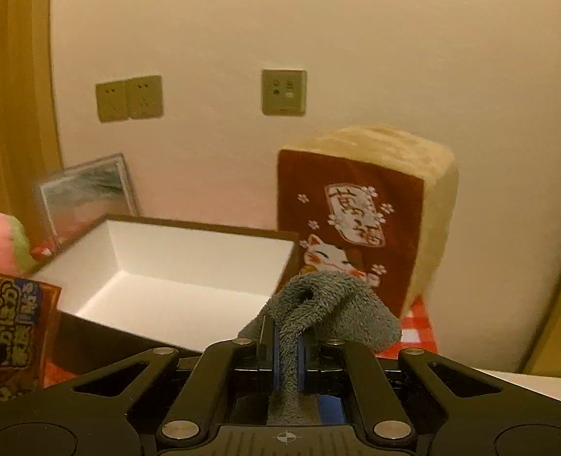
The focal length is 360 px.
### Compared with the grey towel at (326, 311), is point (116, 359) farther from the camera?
Yes.

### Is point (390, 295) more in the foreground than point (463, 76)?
Yes.

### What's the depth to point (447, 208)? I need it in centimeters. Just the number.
51.4

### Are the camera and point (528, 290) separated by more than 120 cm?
No.

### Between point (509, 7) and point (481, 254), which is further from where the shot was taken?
point (481, 254)

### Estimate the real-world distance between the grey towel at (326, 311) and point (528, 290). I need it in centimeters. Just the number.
85.0

